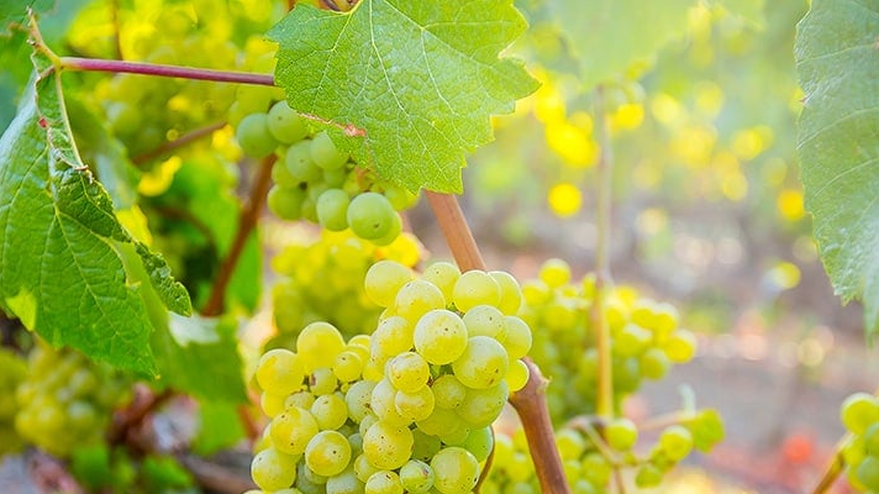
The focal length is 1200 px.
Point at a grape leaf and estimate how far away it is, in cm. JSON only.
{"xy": [58, 238], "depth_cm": 42.4}
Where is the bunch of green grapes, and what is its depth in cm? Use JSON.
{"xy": [361, 464], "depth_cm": 37.8}
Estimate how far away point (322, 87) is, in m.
0.383
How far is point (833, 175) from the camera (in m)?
0.354
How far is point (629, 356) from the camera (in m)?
0.587
